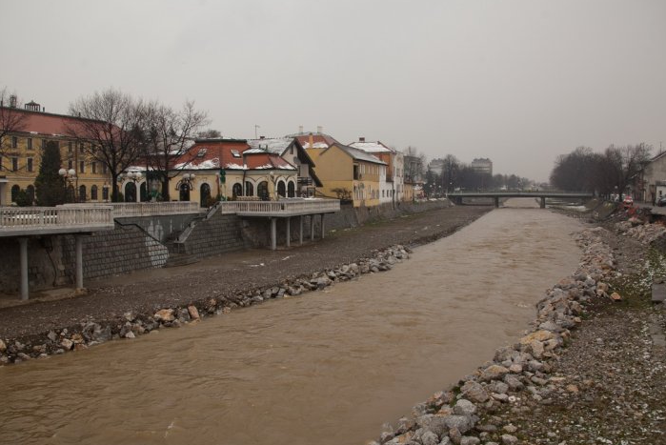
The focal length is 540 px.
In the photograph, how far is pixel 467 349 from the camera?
15427 mm

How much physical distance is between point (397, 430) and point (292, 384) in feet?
12.1

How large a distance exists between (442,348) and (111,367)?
353 inches

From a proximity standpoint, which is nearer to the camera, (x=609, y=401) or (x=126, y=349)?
(x=609, y=401)

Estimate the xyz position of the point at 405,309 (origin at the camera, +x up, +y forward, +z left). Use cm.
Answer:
(-324, 2028, -270)

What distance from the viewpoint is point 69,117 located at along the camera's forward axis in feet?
174

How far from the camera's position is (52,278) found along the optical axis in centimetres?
2117

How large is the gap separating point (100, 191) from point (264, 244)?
1128 inches

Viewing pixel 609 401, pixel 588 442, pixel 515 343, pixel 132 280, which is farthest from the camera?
pixel 132 280

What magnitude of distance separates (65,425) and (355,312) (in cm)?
1117

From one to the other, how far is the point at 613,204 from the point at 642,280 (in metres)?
57.1

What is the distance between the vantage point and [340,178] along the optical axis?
193 ft

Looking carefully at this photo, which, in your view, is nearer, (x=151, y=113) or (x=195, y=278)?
(x=195, y=278)

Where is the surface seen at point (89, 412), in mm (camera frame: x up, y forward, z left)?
(-3945, 11117, 5077)

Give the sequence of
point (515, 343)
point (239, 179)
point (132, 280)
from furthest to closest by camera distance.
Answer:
point (239, 179)
point (132, 280)
point (515, 343)

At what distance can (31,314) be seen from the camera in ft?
55.6

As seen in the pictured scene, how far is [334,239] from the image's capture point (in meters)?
43.0

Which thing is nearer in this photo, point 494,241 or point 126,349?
point 126,349

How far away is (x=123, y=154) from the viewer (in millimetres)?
35753

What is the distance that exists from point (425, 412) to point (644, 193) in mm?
82514

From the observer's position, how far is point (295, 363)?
14.2 metres

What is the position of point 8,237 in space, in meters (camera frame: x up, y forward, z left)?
(-0.55, 19.36, 11.80)

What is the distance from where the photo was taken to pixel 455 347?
1562 cm
